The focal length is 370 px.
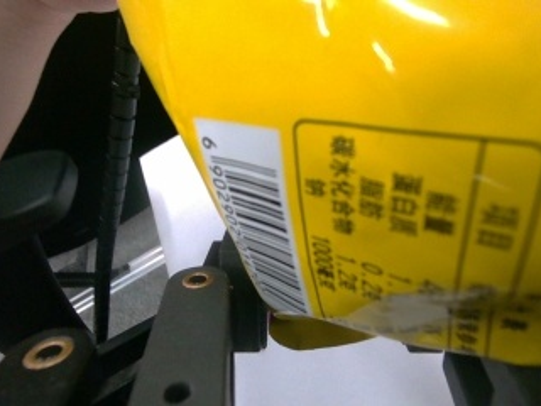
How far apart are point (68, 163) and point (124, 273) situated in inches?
41.47

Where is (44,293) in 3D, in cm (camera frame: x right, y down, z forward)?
(-18.2, 7.3, 30.7)

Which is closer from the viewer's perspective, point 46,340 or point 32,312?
point 46,340

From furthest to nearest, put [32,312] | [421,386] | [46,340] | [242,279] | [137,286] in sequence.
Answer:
[137,286], [32,312], [421,386], [242,279], [46,340]

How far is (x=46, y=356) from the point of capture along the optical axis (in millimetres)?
64

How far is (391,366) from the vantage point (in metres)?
0.170

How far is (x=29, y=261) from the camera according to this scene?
286 mm

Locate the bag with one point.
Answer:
(374, 170)

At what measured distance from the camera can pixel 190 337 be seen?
6.4 centimetres

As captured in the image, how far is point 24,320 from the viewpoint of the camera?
304 millimetres

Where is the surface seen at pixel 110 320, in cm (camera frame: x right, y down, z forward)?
(-48.6, 36.0, 114.8)

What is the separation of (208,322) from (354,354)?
0.137 meters

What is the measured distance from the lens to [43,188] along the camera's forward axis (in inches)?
10.11

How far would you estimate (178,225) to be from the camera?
1.002ft

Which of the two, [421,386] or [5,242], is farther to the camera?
[5,242]

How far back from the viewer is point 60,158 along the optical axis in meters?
0.291
